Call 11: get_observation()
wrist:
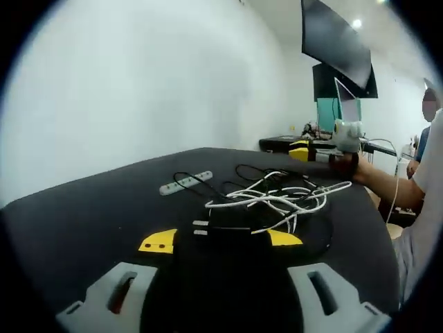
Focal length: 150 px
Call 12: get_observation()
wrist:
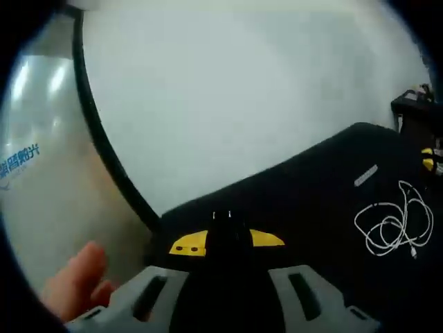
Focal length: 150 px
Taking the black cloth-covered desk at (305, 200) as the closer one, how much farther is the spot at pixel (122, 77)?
0.053m
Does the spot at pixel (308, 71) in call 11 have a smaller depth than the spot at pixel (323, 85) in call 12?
nope
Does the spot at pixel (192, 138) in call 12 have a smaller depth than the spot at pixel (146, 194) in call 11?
nope
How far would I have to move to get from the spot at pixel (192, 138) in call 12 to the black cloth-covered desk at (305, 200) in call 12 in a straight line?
0.437m
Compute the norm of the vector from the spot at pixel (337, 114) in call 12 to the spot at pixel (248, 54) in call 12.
0.506m
